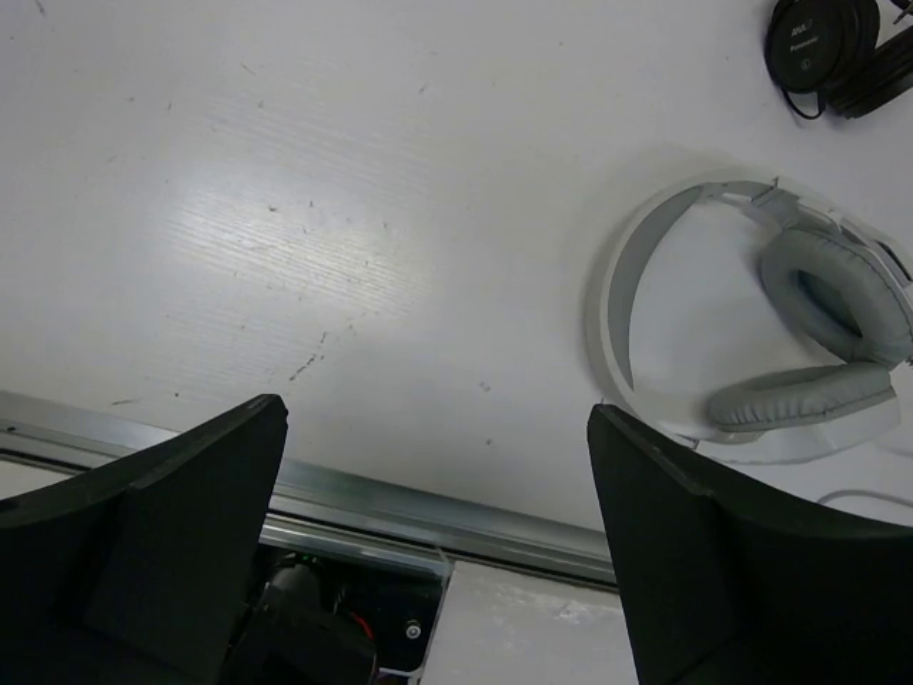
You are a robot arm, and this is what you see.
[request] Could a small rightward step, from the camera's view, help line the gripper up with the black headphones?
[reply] yes
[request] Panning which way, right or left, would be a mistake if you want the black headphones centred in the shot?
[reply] left
